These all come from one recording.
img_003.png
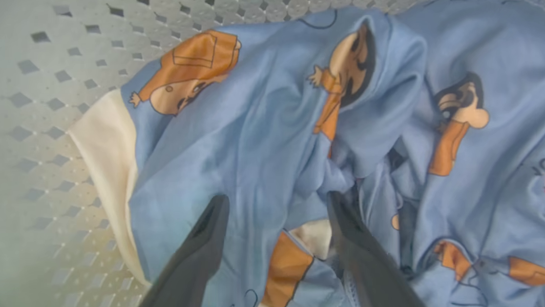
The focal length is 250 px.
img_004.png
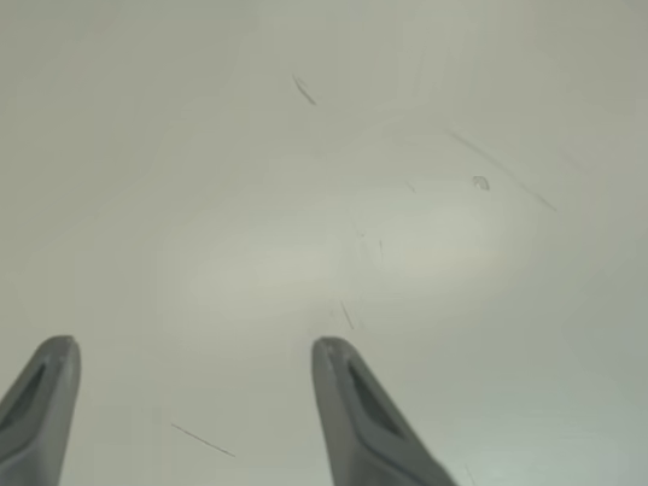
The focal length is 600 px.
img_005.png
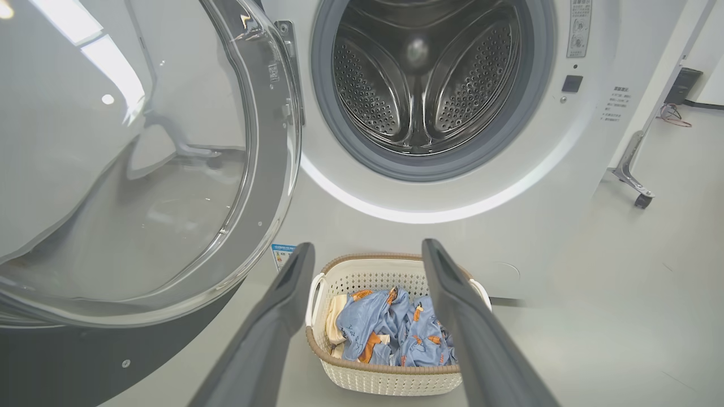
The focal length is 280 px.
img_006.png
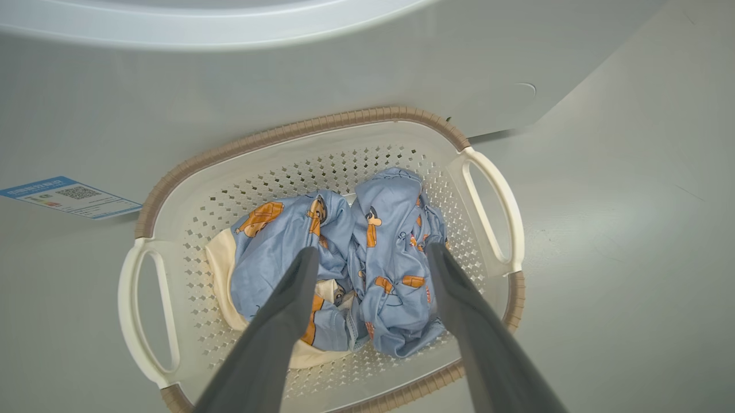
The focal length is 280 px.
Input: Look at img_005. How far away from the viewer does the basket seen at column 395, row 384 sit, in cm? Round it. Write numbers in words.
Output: forty-one centimetres
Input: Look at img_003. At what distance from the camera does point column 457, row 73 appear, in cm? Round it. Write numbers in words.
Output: eleven centimetres
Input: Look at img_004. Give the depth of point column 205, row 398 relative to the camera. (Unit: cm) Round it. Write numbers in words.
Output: forty-one centimetres
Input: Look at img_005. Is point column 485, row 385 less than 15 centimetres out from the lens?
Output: yes
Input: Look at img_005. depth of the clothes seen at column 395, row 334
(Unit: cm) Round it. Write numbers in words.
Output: fifty-one centimetres
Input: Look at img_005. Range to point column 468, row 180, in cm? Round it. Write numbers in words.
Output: forty-eight centimetres
